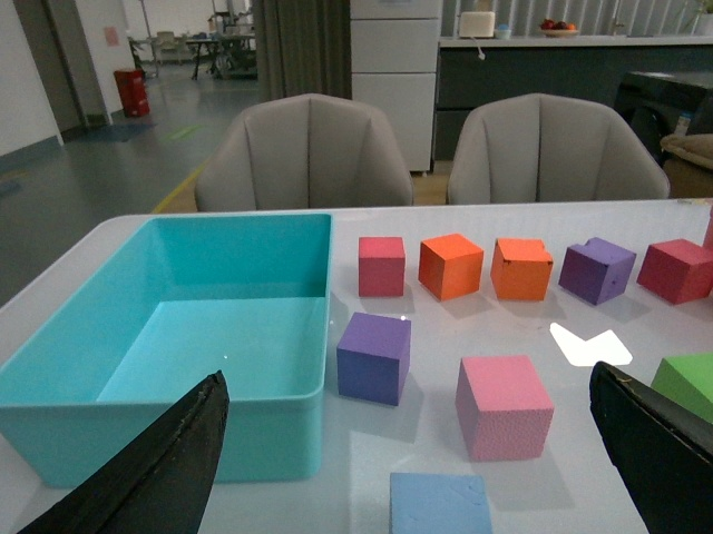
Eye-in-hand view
1. Depth estimate for the spot at (184, 357), please. (in cm)
around 49cm
2. Could you check if the spot at (613, 186) is closer to the camera than 70cm? True or false?
false
3. For this image, is the camera closer to the spot at (38, 342) or not, when compared with the spot at (149, 513)? True or false?
false
4. Estimate how far from the lens the spot at (449, 209) is. (in cm)
around 86cm
5. Compare the depth of the spot at (162, 282) and the spot at (447, 362); which is closer to the camera?
the spot at (447, 362)
6. Roughly how far is the spot at (38, 342) from the spot at (447, 362) in the actual scene, in cm?
around 38cm
